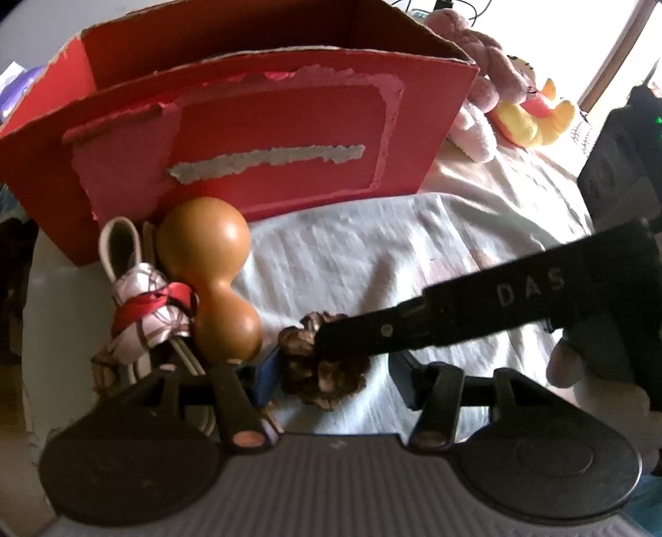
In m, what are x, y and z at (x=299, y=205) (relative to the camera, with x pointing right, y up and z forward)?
(-0.030, 0.050, 0.219)

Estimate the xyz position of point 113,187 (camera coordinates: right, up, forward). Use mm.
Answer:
(-129, 49, 134)

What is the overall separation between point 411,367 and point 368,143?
0.139 meters

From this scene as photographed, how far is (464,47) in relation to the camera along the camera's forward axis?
24.9 cm

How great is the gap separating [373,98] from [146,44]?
0.791ft

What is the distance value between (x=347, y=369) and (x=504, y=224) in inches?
8.09

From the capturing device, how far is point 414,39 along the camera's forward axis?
18.3 centimetres

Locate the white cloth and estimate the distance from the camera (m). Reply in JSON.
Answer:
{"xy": [372, 256], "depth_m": 0.221}

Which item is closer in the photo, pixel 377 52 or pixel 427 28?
pixel 377 52

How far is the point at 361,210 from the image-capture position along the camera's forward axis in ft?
0.767

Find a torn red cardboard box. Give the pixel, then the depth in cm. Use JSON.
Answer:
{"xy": [269, 136], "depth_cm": 15.3}

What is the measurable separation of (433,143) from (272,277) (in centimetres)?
14.9

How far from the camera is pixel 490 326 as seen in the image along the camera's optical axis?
0.089m

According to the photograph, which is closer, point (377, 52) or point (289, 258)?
point (377, 52)

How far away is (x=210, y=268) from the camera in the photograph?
15.5 centimetres

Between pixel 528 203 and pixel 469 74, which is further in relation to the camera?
pixel 528 203

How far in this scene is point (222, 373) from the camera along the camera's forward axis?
0.092 meters

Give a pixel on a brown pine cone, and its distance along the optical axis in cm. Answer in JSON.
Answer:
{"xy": [327, 372], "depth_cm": 14.3}

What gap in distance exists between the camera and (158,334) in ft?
0.408

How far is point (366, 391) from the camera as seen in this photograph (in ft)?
0.580
